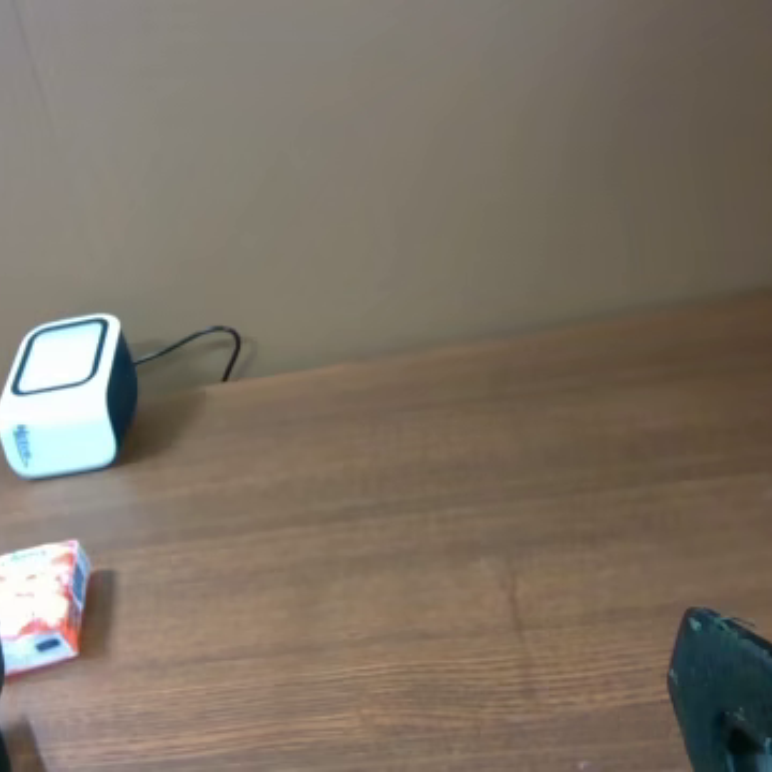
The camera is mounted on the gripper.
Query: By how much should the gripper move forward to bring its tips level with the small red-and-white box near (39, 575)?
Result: Close to 9.0 in.
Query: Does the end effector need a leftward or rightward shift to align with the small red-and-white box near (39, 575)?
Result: Pretty sure it's left.
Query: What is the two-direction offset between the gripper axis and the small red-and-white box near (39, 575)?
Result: You'd move 6.5 in left and 7.2 in down.
